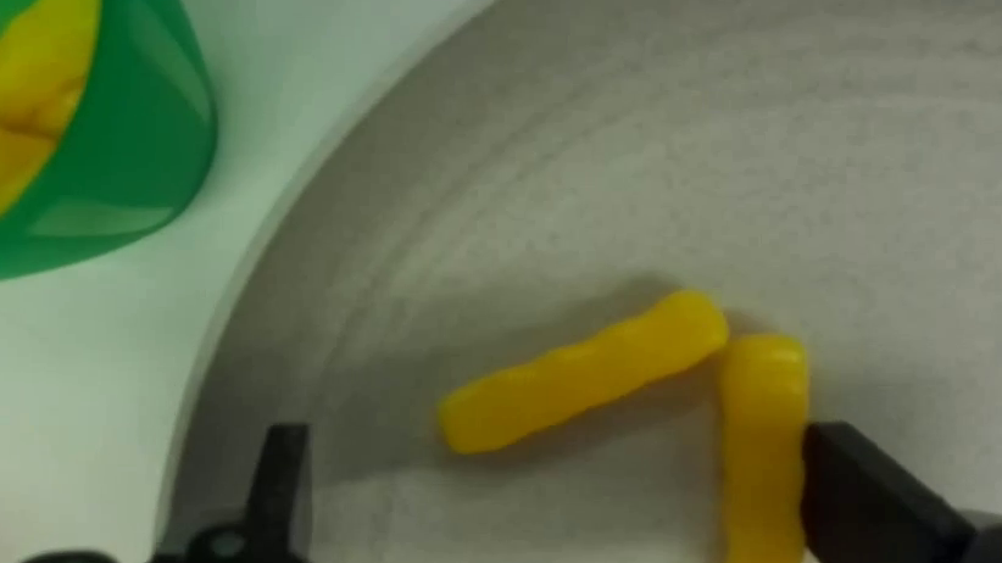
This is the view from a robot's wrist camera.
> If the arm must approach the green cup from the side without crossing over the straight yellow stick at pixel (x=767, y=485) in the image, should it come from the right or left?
Left
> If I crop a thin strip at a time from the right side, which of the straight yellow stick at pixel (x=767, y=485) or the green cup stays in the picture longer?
The green cup
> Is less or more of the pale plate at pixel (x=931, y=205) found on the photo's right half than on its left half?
More
